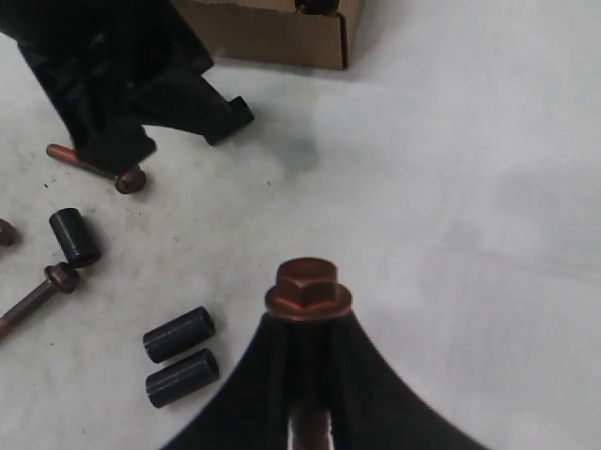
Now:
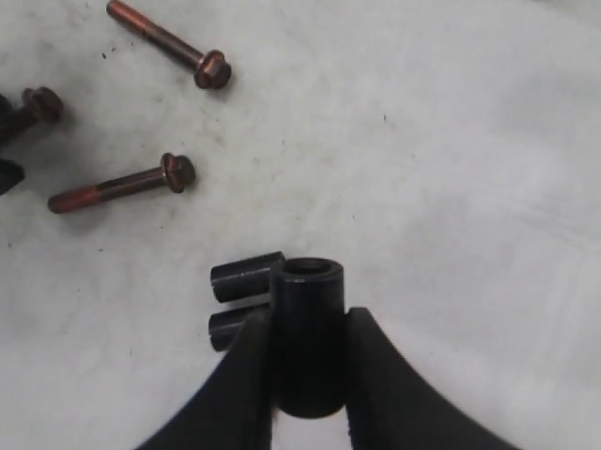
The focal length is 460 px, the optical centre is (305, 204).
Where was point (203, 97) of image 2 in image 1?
[127, 200]
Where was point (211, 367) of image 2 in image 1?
[156, 427]
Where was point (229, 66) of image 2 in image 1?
[143, 172]
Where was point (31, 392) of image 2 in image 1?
out of view
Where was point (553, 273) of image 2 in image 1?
[425, 273]
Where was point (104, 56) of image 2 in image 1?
[47, 186]
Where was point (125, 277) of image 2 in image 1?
[73, 362]
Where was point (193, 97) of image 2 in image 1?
[120, 202]
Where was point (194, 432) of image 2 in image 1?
on the gripper
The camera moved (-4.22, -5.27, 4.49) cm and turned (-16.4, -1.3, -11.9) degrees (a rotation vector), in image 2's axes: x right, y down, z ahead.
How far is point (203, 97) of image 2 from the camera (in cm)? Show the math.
Same point in image 1: (127, 200)
Lens distortion: small
Corrected for the turn = (127, 200) rotated by (16.4, 1.3, 11.9) degrees = (148, 27)
Shift in y = 27 - 97 = -70 px
Pixels from centre = 27 - 204 = -177 px
Depth = (focal length * move down - pixels from centre * move ahead) / shift = (460 * (-5.27) - (-177) * 4.49) / (-70) = (-2424.2 - (-794.73)) / (-70) = -1629.47 / (-70) = 23.3 cm
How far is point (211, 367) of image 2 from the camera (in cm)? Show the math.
Same point in image 1: (156, 427)
Lens distortion: small
Corrected for the turn = (156, 427) rotated by (16.4, 1.3, 11.9) degrees = (153, 250)
Shift in y = 250 - 367 = -117 px
Pixels from centre = 250 - 204 = 46 px
Depth = (focal length * move down - pixels from centre * move ahead) / shift = (460 * (-5.27) - 46 * 4.49) / (-117) = (-2424.2 - 206.54) / (-117) = -2630.74 / (-117) = 22.5 cm
